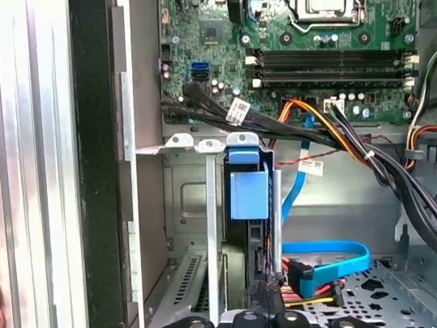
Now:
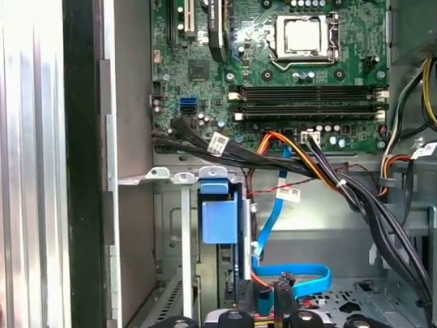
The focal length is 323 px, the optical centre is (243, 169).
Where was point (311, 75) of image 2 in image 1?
[334, 38]
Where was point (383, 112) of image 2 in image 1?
[412, 79]
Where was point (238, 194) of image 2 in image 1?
[268, 164]
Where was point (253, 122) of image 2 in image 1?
[271, 89]
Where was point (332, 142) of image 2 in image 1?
[356, 112]
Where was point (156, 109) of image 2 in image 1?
[166, 75]
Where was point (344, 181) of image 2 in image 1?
[372, 153]
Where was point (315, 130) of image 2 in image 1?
[339, 98]
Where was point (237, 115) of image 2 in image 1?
[255, 82]
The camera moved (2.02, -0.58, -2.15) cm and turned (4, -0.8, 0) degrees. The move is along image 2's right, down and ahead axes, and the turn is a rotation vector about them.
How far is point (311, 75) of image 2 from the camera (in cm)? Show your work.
In image 1: (334, 38)
Lens distortion: small
Without the rotation = (334, 38) rotated by (-4, 0.8, 0) degrees = (337, 63)
Disparity in x = 337 - 311 = 26 px
Pixels from centre = 337 - 243 = 94 px
Depth = (focal length * move right - pixels from centre * move ahead) / disparity = (323 * 2.02 - 94 * (-2.15)) / 26 = (652.46 - (-202.1)) / 26 = 854.56 / 26 = 32.9 cm
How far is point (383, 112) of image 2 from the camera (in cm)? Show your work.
In image 1: (412, 79)
Lens distortion: small
Without the rotation = (412, 79) rotated by (-4, 0.8, 0) degrees = (415, 102)
Disparity in x = 415 - 383 = 32 px
Pixels from centre = 415 - 243 = 172 px
Depth = (focal length * move right - pixels from centre * move ahead) / disparity = (323 * 2.02 - 172 * (-2.15)) / 32 = (652.46 - (-369.8)) / 32 = 1022.26 / 32 = 31.9 cm
